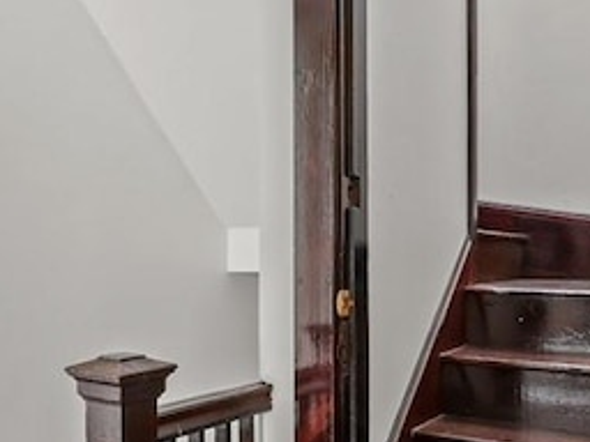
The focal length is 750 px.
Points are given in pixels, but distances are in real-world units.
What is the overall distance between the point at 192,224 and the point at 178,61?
64 cm

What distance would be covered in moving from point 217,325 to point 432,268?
0.89 metres

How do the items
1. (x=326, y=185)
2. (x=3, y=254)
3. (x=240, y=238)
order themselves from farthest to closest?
(x=240, y=238) > (x=3, y=254) > (x=326, y=185)

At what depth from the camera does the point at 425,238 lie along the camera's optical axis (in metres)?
2.29

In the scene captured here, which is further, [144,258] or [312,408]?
[144,258]

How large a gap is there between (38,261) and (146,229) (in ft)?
1.36

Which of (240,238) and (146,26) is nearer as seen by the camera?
(146,26)

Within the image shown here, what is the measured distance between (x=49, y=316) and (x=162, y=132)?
730mm

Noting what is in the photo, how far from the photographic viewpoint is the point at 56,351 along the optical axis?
237cm

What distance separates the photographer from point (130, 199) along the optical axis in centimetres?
255

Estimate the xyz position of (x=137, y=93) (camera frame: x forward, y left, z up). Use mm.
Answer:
(2516, 539, 432)

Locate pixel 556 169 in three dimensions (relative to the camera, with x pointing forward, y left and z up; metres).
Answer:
(3.24, -1.08, 0.22)

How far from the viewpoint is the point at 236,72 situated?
225 cm

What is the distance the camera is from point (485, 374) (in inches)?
86.3

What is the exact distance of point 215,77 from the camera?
229cm

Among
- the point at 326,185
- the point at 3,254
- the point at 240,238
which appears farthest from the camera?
the point at 240,238

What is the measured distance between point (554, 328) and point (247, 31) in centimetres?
125

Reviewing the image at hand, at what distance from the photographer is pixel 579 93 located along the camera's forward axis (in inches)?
126

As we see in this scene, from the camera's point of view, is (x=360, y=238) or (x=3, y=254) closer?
(x=360, y=238)

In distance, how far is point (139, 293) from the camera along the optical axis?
2.58m

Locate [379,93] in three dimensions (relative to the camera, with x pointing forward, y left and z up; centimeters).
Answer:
(215, -23, 36)

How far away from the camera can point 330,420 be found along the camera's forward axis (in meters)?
1.55

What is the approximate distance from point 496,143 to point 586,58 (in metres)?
0.48
